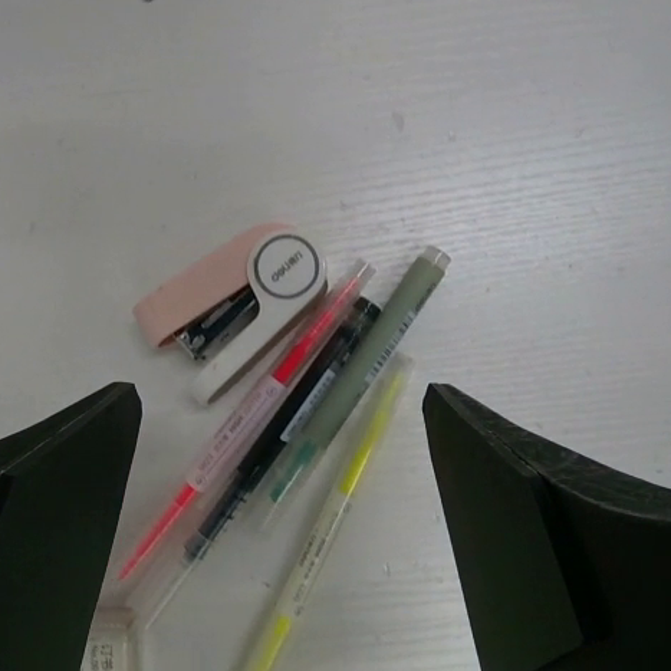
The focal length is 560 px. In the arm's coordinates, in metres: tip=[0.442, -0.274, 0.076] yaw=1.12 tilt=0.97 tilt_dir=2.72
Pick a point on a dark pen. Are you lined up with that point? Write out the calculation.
Dark pen: pixel (295, 398)
Where the gripper would land if lowered straight down: (290, 391)
Gap right in the image: about 0.001 m
Gap up in the image: about -0.003 m
Image right, in the arm's axes = (cos(yaw), sin(yaw)) = (cos(1.12), sin(1.12)) = (0.436, 0.900)
Image up, in the arm's axes = (-sin(yaw), cos(yaw)) = (-0.900, 0.436)
Move = gap right * image right + gap up * image up = 0.001 * (0.436, 0.900) + (-0.003) * (-0.900, 0.436) = (0.003, 0.000) m
Target = tip + move = (0.442, -0.274) + (0.003, 0.000) = (0.445, -0.274) m
Length of the move = sqrt(0.003^2 + 0.000^2) = 0.003 m
Lined up (within 0.02 m)? 0.003 < 0.02, so yes
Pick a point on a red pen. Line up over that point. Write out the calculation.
Red pen: pixel (255, 420)
Where the gripper would land if lowered straight down: (290, 391)
Gap right in the image: about -0.013 m
Gap up in the image: about -0.010 m
Image right, in the arm's axes = (cos(yaw), sin(yaw)) = (cos(1.12), sin(1.12)) = (0.436, 0.900)
Image up, in the arm's axes = (-sin(yaw), cos(yaw)) = (-0.900, 0.436)
Move = gap right * image right + gap up * image up = -0.013 * (0.436, 0.900) + (-0.010) * (-0.900, 0.436) = (0.003, -0.016) m
Target = tip + move = (0.442, -0.274) + (0.003, -0.016) = (0.445, -0.290) m
Length of the move = sqrt(0.003^2 + (-0.016)^2) = 0.016 m
Lined up already (within 0.02 m)? 0.016 < 0.02, so yes
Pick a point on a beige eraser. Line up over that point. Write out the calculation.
Beige eraser: pixel (114, 650)
Where the gripper would land if lowered straight down: (290, 391)
Gap right in the image: about -0.062 m
Gap up in the image: about -0.089 m
Image right, in the arm's axes = (cos(yaw), sin(yaw)) = (cos(1.12), sin(1.12)) = (0.436, 0.900)
Image up, in the arm's axes = (-sin(yaw), cos(yaw)) = (-0.900, 0.436)
Move = gap right * image right + gap up * image up = -0.062 * (0.436, 0.900) + (-0.089) * (-0.900, 0.436) = (0.053, -0.095) m
Target = tip + move = (0.442, -0.274) + (0.053, -0.095) = (0.495, -0.369) m
Length of the move = sqrt(0.053^2 + (-0.095)^2) = 0.109 m
Lined up already (within 0.02 m)? 0.109 >= 0.02, so no
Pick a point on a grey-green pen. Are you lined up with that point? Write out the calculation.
Grey-green pen: pixel (384, 341)
Where the gripper would land if lowered straight down: (290, 391)
Gap right in the image: about 0.033 m
Gap up in the image: about 0.017 m
Image right, in the arm's axes = (cos(yaw), sin(yaw)) = (cos(1.12), sin(1.12)) = (0.436, 0.900)
Image up, in the arm's axes = (-sin(yaw), cos(yaw)) = (-0.900, 0.436)
Move = gap right * image right + gap up * image up = 0.033 * (0.436, 0.900) + 0.017 * (-0.900, 0.436) = (-0.001, 0.037) m
Target = tip + move = (0.442, -0.274) + (-0.001, 0.037) = (0.441, -0.237) m
Length of the move = sqrt((-0.001)^2 + 0.037^2) = 0.037 m
Lined up (within 0.02 m)? 0.037 >= 0.02, so no
